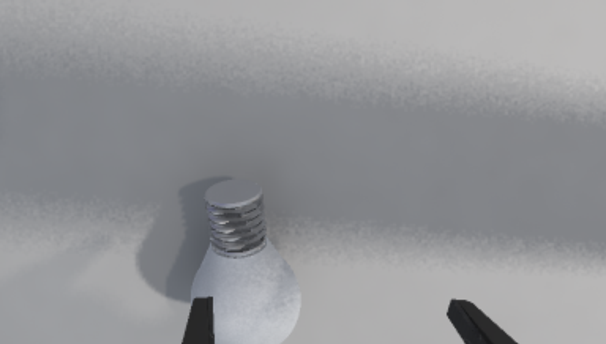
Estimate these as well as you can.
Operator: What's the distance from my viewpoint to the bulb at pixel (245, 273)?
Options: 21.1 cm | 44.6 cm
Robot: 21.1 cm
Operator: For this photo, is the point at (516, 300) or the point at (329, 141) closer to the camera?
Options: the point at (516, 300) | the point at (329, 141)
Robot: the point at (329, 141)
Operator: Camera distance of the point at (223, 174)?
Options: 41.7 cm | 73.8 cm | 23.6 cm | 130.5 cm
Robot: 23.6 cm
